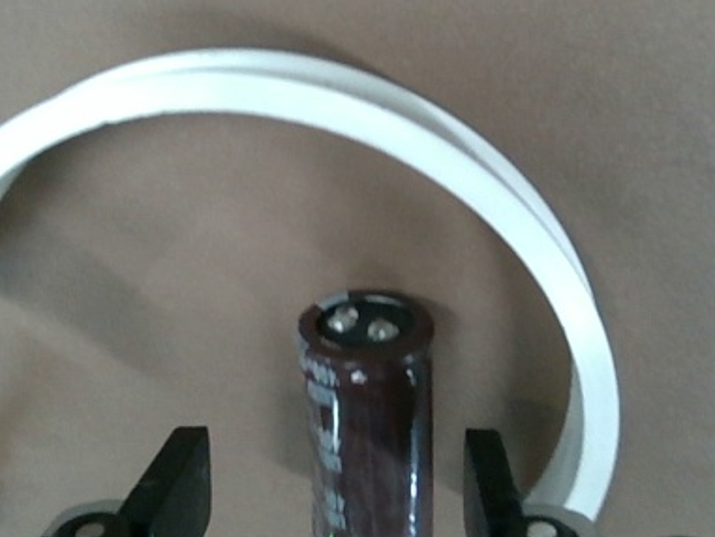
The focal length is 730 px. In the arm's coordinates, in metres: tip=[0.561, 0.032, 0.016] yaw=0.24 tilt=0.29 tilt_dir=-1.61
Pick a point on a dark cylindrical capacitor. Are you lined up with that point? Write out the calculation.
Dark cylindrical capacitor: pixel (368, 432)
Spot straight below the gripper: (333, 489)
Error right in the picture: about 0.009 m
Error up in the picture: about 0.020 m
Picture right, in the arm's axes = (cos(yaw), sin(yaw)) = (cos(0.24), sin(0.24)) = (0.971, 0.238)
Picture up, in the arm's axes = (-sin(yaw), cos(yaw)) = (-0.238, 0.971)
Move = error right * picture right + error up * picture up = 0.009 * (0.971, 0.238) + 0.020 * (-0.238, 0.971) = (0.004, 0.022) m
New position = tip + move = (0.561, 0.032) + (0.004, 0.022) = (0.565, 0.054) m
Distance to move = sqrt(0.004^2 + 0.022^2) = 0.022 m
Lined up (within 0.02 m)? 0.022 >= 0.02, so no
